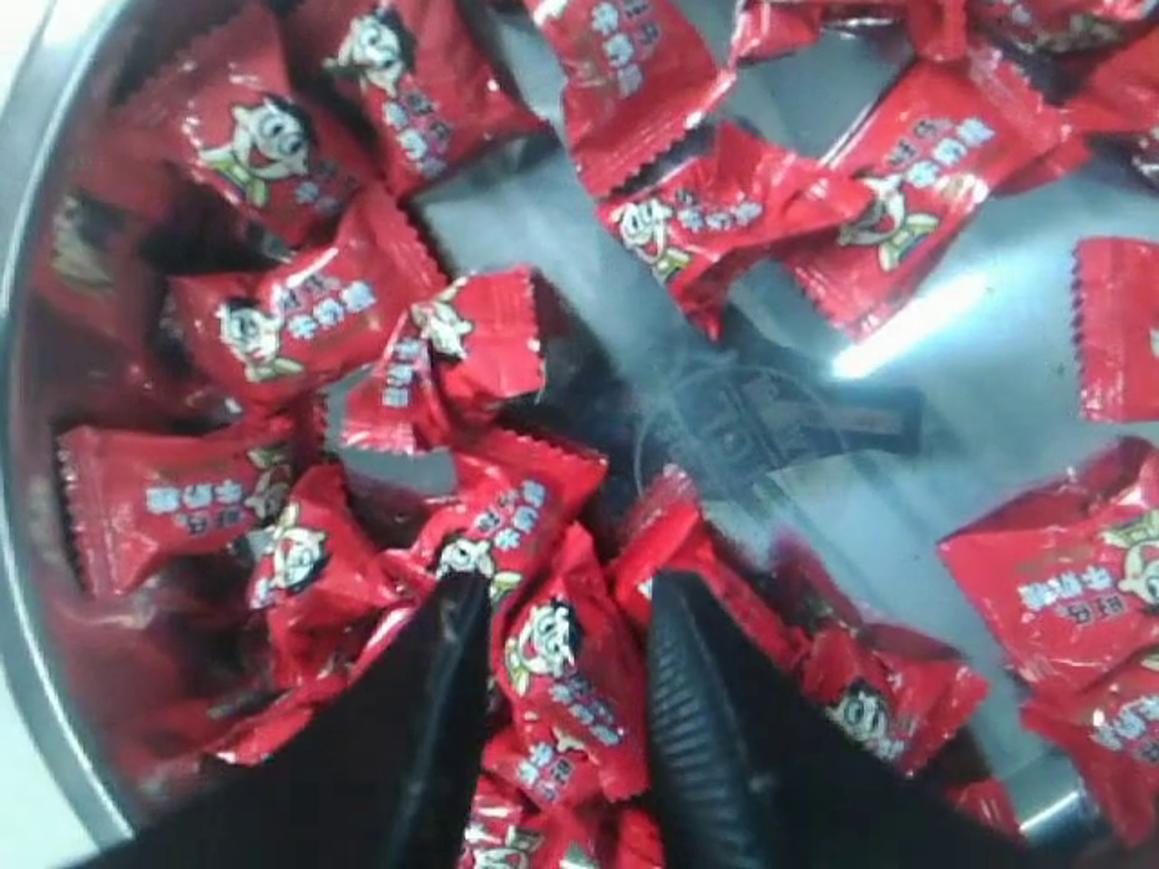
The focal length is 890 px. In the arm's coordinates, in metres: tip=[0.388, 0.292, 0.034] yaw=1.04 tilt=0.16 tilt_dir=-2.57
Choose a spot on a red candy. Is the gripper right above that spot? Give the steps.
Red candy: at (154, 498)
Going straight down, the gripper lands at: (599, 517)
Offset right in the image ≈ -0.067 m
Offset up in the image ≈ 0.008 m
Image right, in the arm's axes = (cos(yaw), sin(yaw)) = (cos(1.04), sin(1.04)) = (0.506, 0.862)
Image up, in the arm's axes = (-sin(yaw), cos(yaw)) = (-0.862, 0.506)
Move = offset right × image right + offset up × image up = -0.067 × (0.506, 0.862) + 0.008 × (-0.862, 0.506) = (-0.041, -0.054) m
New position = tip + move = (0.388, 0.292) + (-0.041, -0.054) = (0.347, 0.238) m
Length of the move = √((-0.041)² + (-0.054)²) = 0.068 m
Lined up (within 0.02 m)? 0.068 ≥ 0.02, so no
